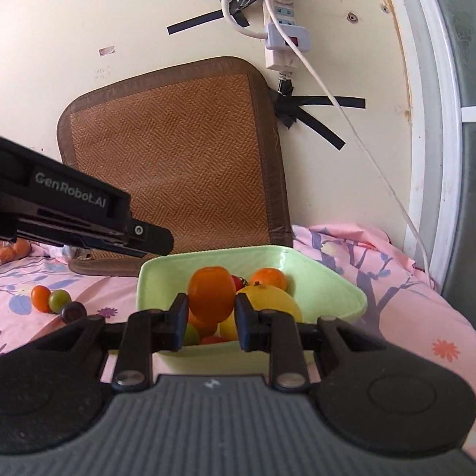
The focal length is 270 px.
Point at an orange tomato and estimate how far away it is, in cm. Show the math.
Location: (211, 286)
Edges: (211, 267), (211, 323)
Size in the image = 323 − 267 = 56 px
True size ≈ 3.1 cm
Distance from the camera = focal length × true size ÷ size in the image = 270 × 3.1 ÷ 56 = 14.9 cm
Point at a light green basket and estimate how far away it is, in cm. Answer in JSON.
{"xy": [321, 293], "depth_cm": 24.1}
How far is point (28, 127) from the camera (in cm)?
45.7
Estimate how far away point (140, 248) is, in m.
0.154
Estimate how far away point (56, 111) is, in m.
0.443
